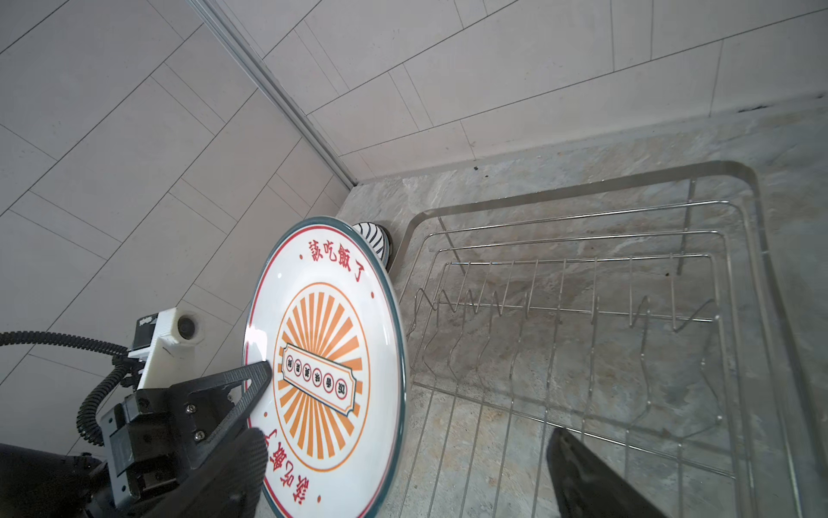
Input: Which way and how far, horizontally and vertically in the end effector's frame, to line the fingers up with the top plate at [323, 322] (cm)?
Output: 5.4 cm left, then 2.7 cm down.
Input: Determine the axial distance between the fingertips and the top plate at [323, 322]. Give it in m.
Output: 0.099 m.
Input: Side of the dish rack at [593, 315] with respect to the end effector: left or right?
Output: Right.
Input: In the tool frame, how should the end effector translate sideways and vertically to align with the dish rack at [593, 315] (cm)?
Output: 20.4 cm right, then 8.7 cm down.
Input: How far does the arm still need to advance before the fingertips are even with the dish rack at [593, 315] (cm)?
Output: 19.9 cm.
